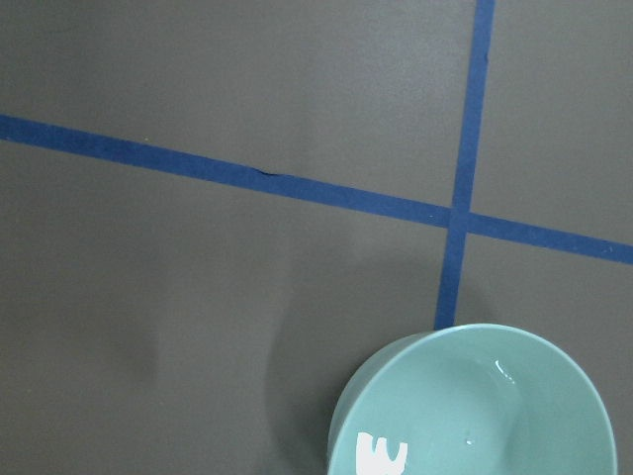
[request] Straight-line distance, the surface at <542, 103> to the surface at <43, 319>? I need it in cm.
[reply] Roughly 24.8 cm in a straight line.
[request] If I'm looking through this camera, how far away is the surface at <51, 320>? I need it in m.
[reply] That's 0.185 m.
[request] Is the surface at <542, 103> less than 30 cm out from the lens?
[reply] yep
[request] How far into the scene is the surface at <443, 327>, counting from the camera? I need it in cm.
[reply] 21.5 cm.
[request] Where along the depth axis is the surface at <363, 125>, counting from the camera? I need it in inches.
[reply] Around 8.3 in.
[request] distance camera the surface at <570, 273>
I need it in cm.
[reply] 22.9 cm or so.
